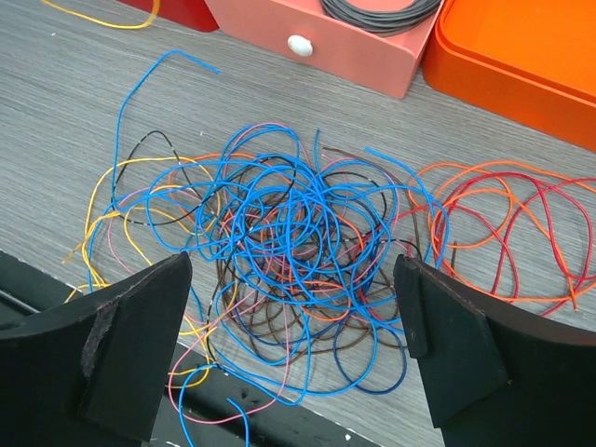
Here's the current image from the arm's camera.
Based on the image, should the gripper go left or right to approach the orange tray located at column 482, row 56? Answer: Right
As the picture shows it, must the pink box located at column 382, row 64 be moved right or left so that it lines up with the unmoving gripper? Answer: Left
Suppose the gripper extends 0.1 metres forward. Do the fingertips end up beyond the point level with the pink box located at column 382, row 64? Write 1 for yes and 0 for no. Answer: 0
